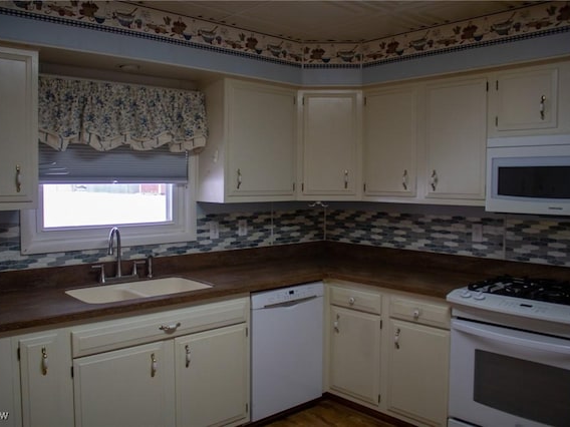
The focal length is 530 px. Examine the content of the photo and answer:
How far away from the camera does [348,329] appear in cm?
316

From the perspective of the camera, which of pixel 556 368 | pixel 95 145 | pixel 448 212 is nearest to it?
pixel 556 368

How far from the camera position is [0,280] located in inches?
102

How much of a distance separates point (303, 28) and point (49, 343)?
2208 mm

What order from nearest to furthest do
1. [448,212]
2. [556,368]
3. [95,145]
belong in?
1. [556,368]
2. [95,145]
3. [448,212]

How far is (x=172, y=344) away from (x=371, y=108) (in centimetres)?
191

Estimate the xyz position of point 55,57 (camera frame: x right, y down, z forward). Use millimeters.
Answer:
(-1149, -782, 2615)

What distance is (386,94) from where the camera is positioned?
332 cm

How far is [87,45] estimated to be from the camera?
8.32 feet

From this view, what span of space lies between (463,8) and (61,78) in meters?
2.14

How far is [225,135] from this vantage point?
10.3 feet

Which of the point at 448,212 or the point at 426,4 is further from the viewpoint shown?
the point at 448,212

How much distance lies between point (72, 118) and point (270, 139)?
1.18 m

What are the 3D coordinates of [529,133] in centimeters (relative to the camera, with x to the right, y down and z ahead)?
(127, -41, 276)

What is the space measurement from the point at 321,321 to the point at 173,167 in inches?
52.0

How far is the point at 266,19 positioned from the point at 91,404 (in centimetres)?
219

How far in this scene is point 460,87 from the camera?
301 centimetres

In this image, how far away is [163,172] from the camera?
3.22m

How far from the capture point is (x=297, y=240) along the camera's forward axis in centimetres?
391

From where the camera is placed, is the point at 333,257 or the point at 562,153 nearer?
the point at 562,153

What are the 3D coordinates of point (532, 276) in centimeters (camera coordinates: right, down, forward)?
(140, 35, 300)

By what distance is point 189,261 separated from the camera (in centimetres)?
331

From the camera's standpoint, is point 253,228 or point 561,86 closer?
point 561,86
